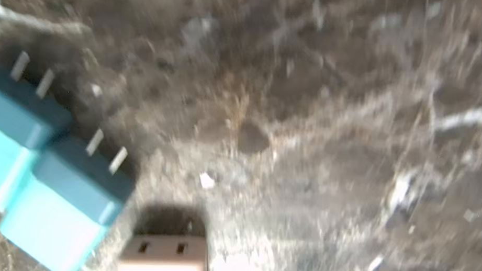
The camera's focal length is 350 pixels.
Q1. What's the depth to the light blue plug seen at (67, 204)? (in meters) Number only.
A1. 0.154

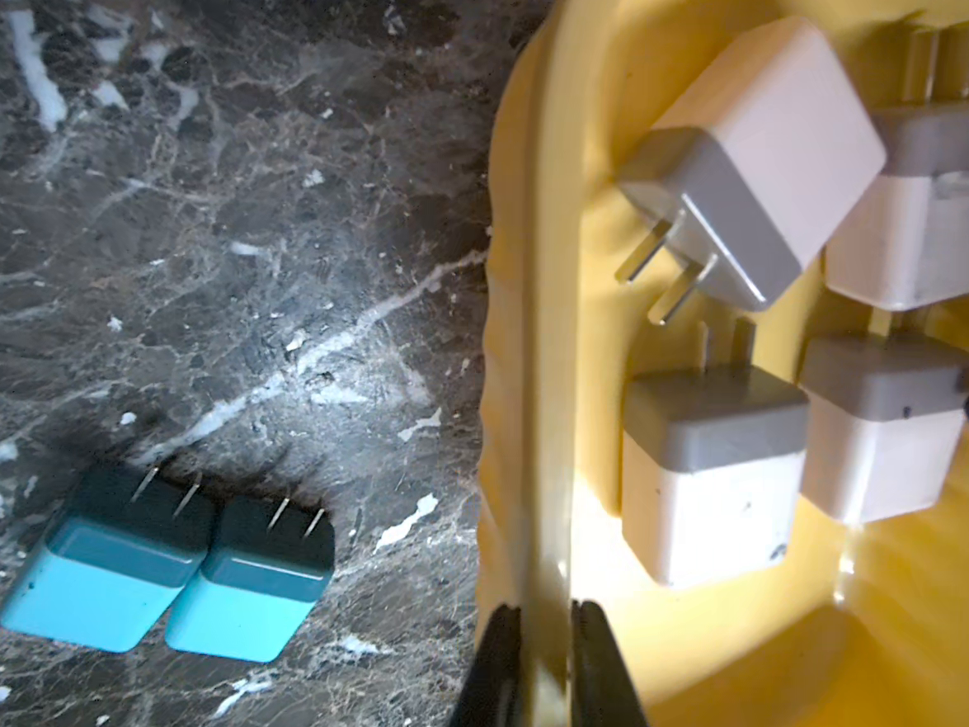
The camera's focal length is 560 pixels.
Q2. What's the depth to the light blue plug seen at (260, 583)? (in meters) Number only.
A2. 0.184

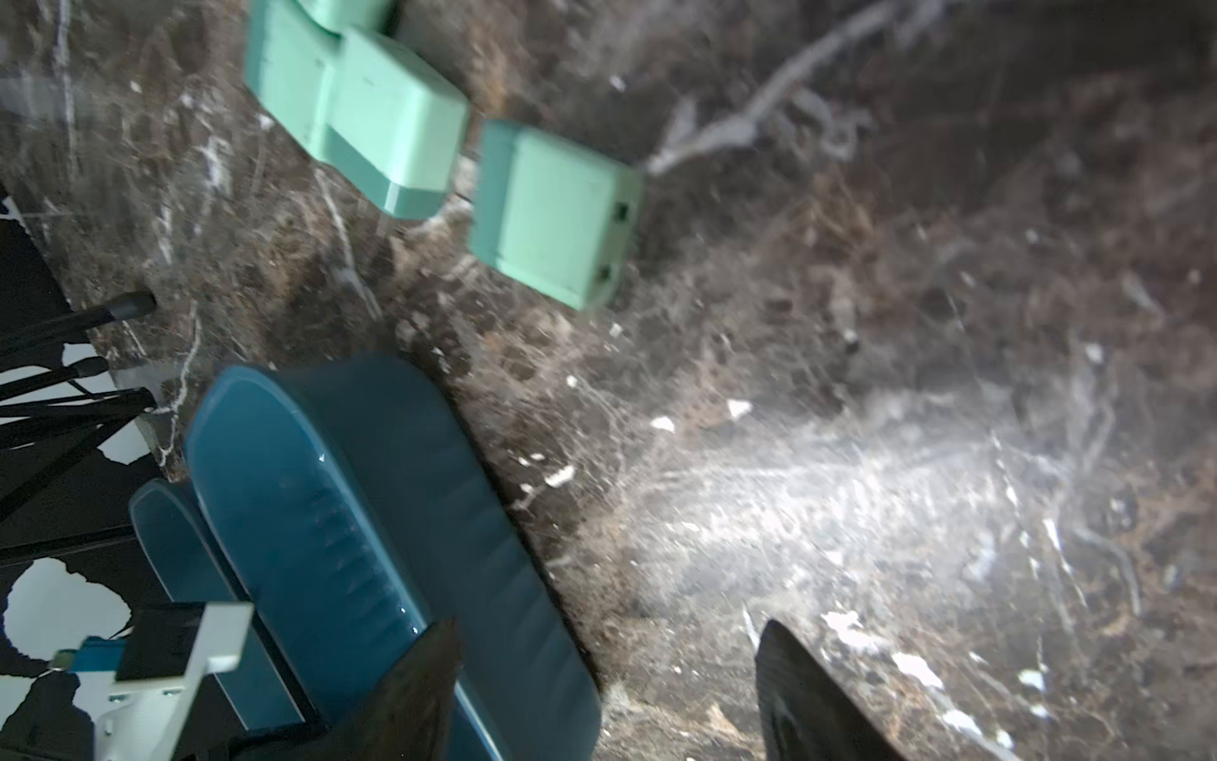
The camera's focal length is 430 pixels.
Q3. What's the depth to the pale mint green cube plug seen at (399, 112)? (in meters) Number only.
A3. 0.141

